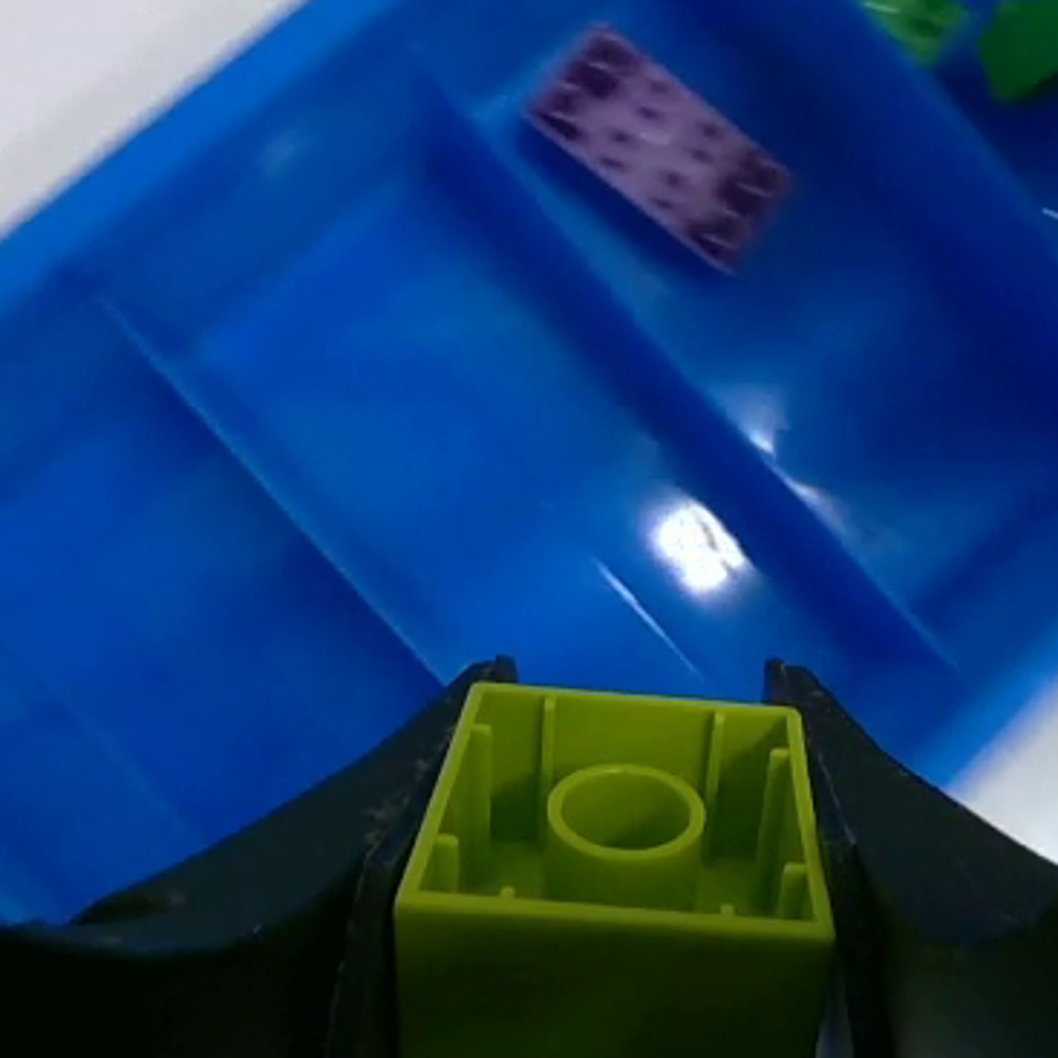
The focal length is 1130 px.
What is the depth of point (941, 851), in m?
0.08
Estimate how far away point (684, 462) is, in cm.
29.5
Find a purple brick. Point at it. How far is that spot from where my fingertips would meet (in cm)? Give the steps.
Where the fingertips would meet: at (640, 687), depth ≈ 14.9 cm
Purple brick: at (644, 134), depth ≈ 27.7 cm
Forward = object depth - fingertip depth = 27.7 - 14.9 = 12.8 cm
Right of the fingertips ≈ -0.5 cm
Down from the fingertips ≈ -12.0 cm
Straight-line distance = √(forward² + right² + down²) = √(12.8² + (-0.5)² + (-12.0)²) = 17.6 cm
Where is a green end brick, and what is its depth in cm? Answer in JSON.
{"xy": [612, 926], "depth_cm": 8.4}
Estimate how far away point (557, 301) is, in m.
0.29
